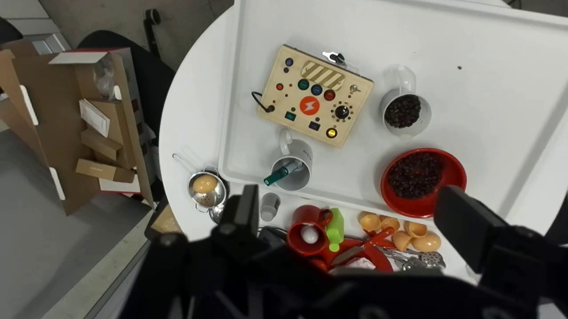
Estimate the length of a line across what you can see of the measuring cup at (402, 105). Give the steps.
Real size ≈ 14.7 cm
Opposite edges: (386, 71), (416, 135)
Apparent size = √((416 − 386)² + (135 − 71)²) = 71 px
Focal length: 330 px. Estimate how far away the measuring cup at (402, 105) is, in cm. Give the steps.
Depth = focal length × real size ÷ apparent size = 330 × 14.7 ÷ 71 = 68.3 cm
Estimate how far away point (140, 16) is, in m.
1.419
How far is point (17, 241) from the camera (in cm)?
83.5
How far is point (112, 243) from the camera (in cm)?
100.7
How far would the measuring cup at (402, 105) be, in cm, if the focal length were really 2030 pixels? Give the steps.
Depth = focal length × real size ÷ apparent size = 2030 × 14.7 ÷ 71 = 420.3 cm
